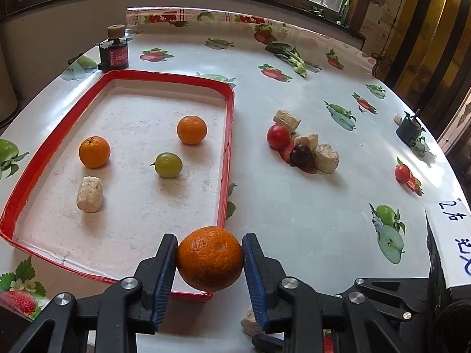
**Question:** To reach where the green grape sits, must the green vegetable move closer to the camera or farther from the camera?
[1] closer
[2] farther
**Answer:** [1] closer

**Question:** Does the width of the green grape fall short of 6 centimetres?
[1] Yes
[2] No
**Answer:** [1] Yes

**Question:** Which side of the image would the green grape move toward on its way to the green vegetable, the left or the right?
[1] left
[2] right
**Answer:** [2] right

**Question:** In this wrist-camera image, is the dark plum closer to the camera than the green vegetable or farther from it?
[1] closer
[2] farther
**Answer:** [1] closer

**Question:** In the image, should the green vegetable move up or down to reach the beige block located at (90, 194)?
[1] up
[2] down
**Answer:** [2] down

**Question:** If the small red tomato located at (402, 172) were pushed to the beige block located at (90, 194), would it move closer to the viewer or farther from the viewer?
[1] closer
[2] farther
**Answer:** [1] closer

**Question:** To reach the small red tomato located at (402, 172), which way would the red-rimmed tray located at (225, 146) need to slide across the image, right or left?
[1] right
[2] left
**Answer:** [1] right

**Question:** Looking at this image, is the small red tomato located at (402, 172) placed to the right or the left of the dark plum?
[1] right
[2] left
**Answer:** [1] right

